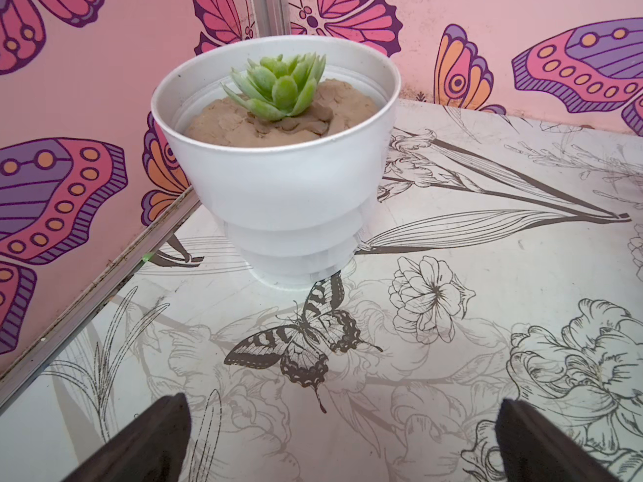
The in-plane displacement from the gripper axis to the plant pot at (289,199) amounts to 26 millimetres to the left and 30 millimetres up.
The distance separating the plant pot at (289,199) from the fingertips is 90 millimetres.
